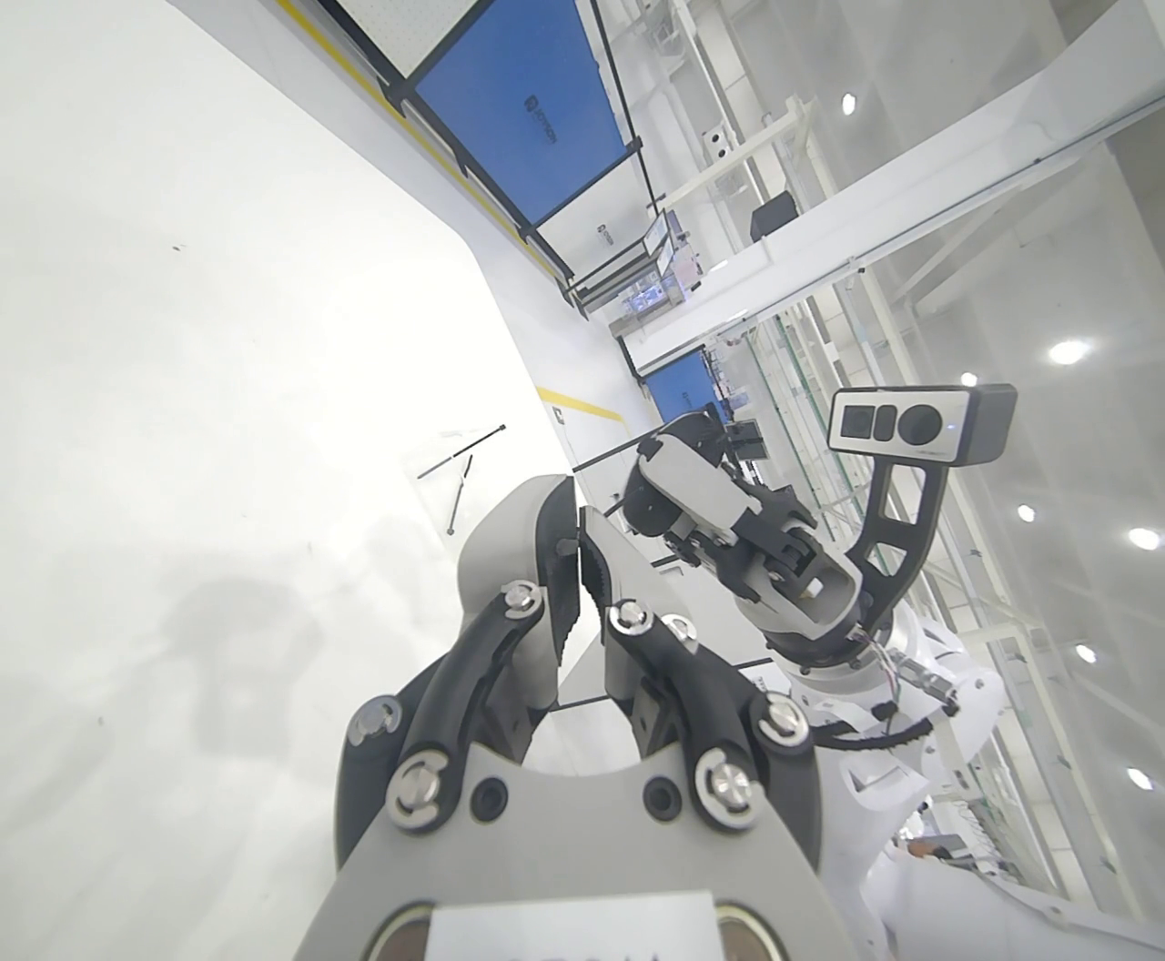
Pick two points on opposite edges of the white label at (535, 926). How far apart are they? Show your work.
Actual span ≈ 3.2 cm
Endpoints: (430, 926), (716, 926)
Span in the image = 716 − 430 = 286 px
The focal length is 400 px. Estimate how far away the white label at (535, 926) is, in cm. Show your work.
Distance from the camera = focal length × actual span ÷ span in the image = 400 × 3.2 ÷ 286 = 4.5 cm
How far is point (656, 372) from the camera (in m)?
3.35
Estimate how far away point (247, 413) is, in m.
0.22
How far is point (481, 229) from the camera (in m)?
1.96
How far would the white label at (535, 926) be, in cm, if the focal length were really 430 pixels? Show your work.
Distance from the camera = focal length × actual span ÷ span in the image = 430 × 3.2 ÷ 286 = 4.8 cm
